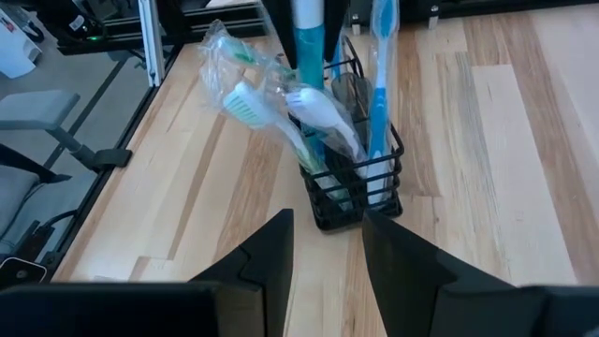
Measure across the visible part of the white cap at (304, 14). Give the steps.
Real size ~ 1.8 cm
Edges: (293, 14), (323, 14)
Size in the image = 323 - 293 = 30 px
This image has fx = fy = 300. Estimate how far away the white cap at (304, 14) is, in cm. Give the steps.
Distance = focal length * real size / size in the image = 300 * 1.8 / 30 = 18.0 cm
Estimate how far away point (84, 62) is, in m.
2.20
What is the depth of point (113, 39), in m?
0.57
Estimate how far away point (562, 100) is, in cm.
31.9
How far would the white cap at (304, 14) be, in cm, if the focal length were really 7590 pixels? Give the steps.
Distance = focal length * real size / size in the image = 7590 * 1.8 / 30 = 455.4 cm
